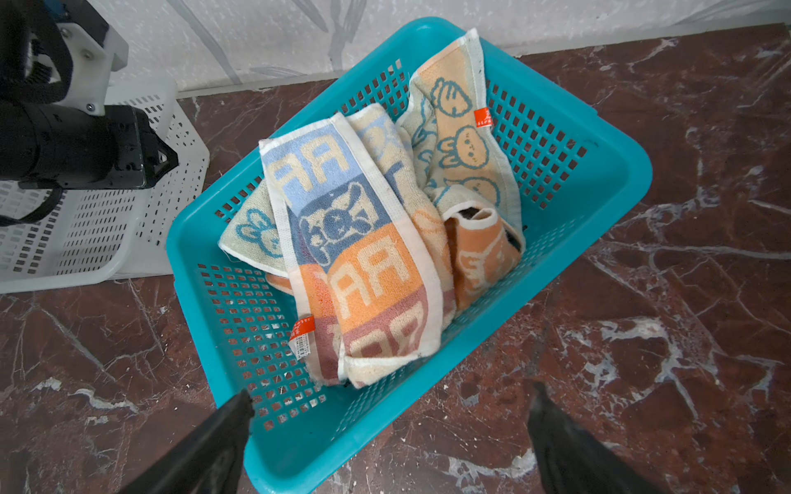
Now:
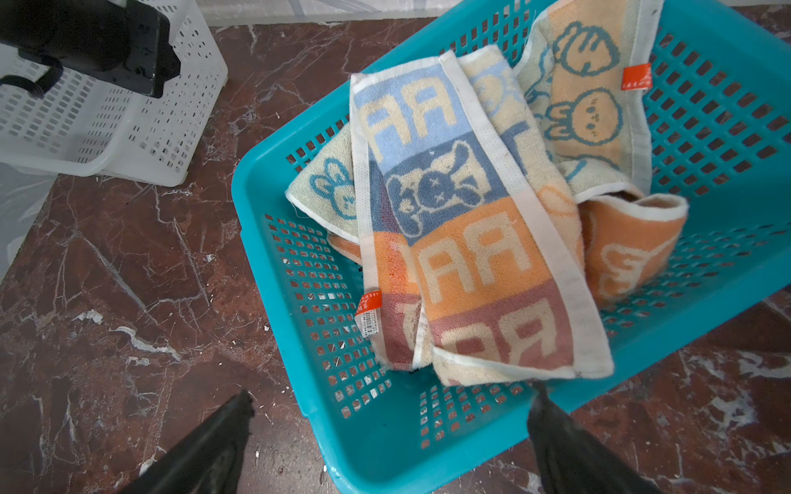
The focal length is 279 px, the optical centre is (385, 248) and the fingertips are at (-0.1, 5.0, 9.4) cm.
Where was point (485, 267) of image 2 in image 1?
[376, 283]
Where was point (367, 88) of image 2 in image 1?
[271, 151]
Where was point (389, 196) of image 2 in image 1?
[302, 234]
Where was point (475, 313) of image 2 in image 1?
[373, 322]
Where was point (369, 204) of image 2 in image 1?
[291, 242]
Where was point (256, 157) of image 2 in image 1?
[187, 216]
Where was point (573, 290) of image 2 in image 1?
[433, 291]
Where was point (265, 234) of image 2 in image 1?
[197, 281]
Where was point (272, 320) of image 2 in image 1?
[200, 354]
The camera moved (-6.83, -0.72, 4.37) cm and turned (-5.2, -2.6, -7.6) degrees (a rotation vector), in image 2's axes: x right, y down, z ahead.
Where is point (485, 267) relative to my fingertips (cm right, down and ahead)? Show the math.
Match in image 1: (376, 283)
Lens distortion: small
Corrected for the turn = (376, 283) rotated by (5.2, 2.6, 7.6) degrees = (386, 257)
Parallax in x = 386 - 485 = -99 px
Pixels from centre = 386 - 385 = 1 px
Depth = (focal length * move right - pixels from centre * move ahead) / parallax = (279 * (-6.83) - 1 * 4.37) / (-99) = (-1905.57 - 4.37) / (-99) = -1909.94 / (-99) = 19.3 cm
Right of the camera = (x - centre x) * depth / focal length = (485 - 385) * 19.3 / 279 = 6.9 cm
Down from the camera = (y - centre y) * depth / focal length = (267 - 248) * 19.3 / 279 = 1.3 cm
Offset = (right, down, depth) - fingertips = (6.9, 1.3, 19.3) - (-0.1, 5.0, 9.4) = (7.0, -3.7, 9.9) cm
Between the fingers? no
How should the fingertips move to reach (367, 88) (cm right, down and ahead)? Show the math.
Match in image 1: (271, 151)
Lens distortion: small
Corrected for the turn = (271, 151) rotated by (5.2, 2.6, 7.6) degrees = (297, 110)
Parallax in x = 297 - 367 = -70 px
Pixels from centre = 297 - 385 = -88 px
Depth = (focal length * move right - pixels from centre * move ahead) / parallax = (279 * (-6.83) - (-88) * 4.37) / (-70) = (-1905.57 - (-384.56)) / (-70) = -1521.01 / (-70) = 21.7 cm
Right of the camera ≈ -1.4 cm
Down from the camera ≈ -11.7 cm
Offset = (right, down, depth) - fingertips = (-1.4, -11.7, 21.7) - (-0.1, 5.0, 9.4) = (-1.3, -16.7, 12.3) cm
Between the fingers? no
